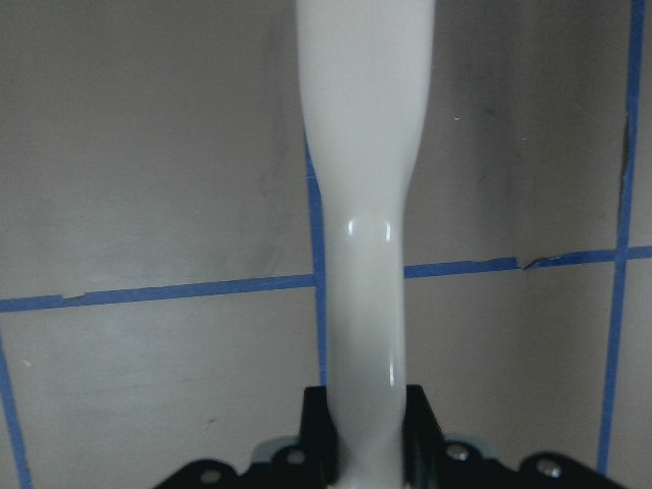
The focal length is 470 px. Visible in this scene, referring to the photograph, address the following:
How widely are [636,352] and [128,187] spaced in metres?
0.420

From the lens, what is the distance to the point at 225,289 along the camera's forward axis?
352 mm

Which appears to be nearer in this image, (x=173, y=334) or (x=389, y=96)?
(x=389, y=96)

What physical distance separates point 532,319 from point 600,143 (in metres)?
0.143

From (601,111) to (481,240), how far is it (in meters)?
0.126

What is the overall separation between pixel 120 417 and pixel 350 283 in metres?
0.313

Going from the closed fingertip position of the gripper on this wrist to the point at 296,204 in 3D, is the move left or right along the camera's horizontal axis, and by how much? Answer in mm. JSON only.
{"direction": "left", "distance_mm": 36}

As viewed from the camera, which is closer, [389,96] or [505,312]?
[389,96]

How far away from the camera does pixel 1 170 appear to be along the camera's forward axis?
0.322 meters

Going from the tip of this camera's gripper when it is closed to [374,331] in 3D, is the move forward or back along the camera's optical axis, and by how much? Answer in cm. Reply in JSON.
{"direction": "back", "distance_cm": 2.3}

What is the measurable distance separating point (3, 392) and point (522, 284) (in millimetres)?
408

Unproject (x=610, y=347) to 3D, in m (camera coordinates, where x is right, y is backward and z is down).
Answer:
(0.229, -0.386, 0.088)

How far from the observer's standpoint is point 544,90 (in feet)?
1.102

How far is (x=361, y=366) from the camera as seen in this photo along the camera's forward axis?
5.36 inches

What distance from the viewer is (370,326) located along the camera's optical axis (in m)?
0.137

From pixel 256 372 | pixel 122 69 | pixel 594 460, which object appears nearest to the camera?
pixel 122 69

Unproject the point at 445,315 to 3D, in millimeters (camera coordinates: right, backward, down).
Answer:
(89, -369, 58)

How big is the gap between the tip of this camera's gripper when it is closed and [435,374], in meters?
0.236

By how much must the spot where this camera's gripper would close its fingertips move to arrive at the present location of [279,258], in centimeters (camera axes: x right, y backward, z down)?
(-5.0, -19.0, -4.7)

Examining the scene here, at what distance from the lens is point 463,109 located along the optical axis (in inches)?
13.21

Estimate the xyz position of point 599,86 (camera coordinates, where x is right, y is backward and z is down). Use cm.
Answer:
(19.2, -33.7, -11.2)

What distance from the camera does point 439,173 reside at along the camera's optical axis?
34.5 cm

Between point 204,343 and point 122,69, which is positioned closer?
point 122,69

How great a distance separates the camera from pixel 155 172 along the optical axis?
0.330 m

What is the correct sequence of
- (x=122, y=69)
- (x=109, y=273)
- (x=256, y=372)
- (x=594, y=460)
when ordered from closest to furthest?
(x=122, y=69), (x=109, y=273), (x=256, y=372), (x=594, y=460)

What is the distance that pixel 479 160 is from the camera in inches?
13.56

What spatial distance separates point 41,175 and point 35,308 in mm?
98
